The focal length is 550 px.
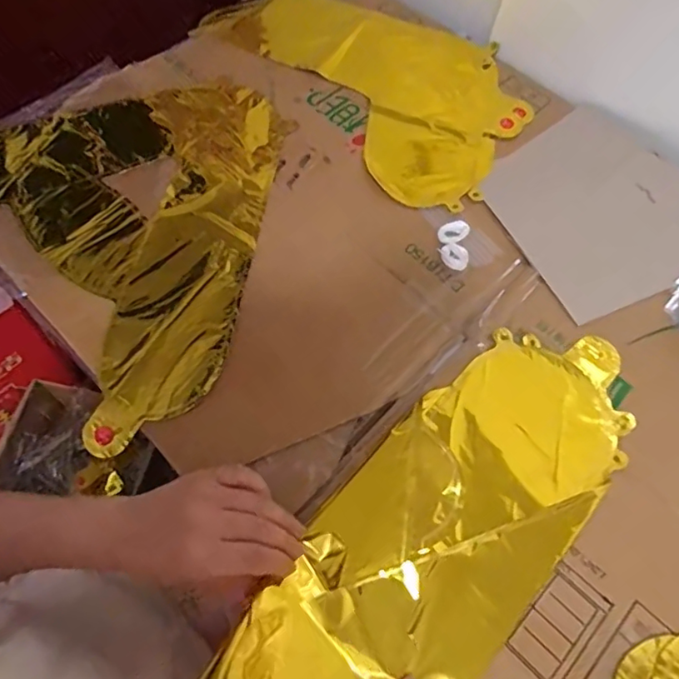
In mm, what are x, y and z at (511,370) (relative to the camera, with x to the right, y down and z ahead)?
(140, 25, 465)

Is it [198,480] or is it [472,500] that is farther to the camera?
[472,500]

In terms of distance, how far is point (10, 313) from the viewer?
2.866ft

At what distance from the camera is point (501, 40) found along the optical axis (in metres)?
0.666

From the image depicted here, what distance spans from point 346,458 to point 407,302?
5.90 inches

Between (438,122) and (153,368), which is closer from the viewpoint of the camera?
(153,368)

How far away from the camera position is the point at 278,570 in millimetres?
364

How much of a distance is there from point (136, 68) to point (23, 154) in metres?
0.166

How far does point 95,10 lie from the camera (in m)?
0.874

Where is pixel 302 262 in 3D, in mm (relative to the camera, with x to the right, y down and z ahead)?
(-34, -71, 502)

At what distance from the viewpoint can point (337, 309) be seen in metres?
0.483

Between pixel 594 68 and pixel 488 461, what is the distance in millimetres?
464

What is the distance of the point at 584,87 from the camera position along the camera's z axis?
2.092ft

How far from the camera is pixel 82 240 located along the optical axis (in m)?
0.498

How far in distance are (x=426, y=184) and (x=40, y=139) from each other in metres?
0.405

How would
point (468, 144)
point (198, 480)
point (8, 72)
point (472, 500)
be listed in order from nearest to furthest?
point (198, 480) < point (472, 500) < point (468, 144) < point (8, 72)

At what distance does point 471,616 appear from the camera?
386mm

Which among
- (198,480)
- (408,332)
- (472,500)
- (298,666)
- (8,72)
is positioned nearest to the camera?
(298,666)

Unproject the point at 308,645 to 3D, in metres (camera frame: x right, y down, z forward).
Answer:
(-0.020, 0.193, 0.353)

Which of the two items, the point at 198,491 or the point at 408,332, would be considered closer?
the point at 198,491

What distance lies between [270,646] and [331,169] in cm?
42.6

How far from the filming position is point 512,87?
0.645 m

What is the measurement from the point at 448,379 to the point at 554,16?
43.9cm
